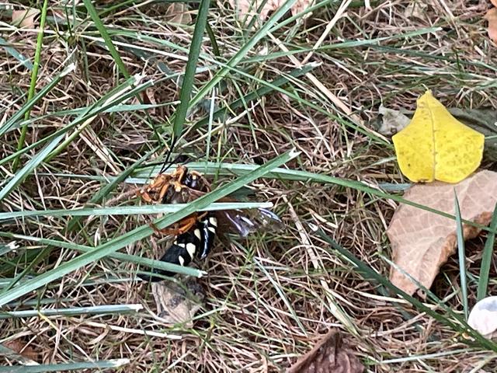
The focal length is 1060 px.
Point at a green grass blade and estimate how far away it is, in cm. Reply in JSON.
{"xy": [461, 256], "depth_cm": 32.1}
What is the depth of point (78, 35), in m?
0.357
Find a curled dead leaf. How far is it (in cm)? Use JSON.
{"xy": [178, 301], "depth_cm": 33.4}
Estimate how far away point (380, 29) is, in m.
0.369
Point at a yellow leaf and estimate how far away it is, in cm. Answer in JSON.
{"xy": [437, 144], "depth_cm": 32.9}
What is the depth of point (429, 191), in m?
0.333
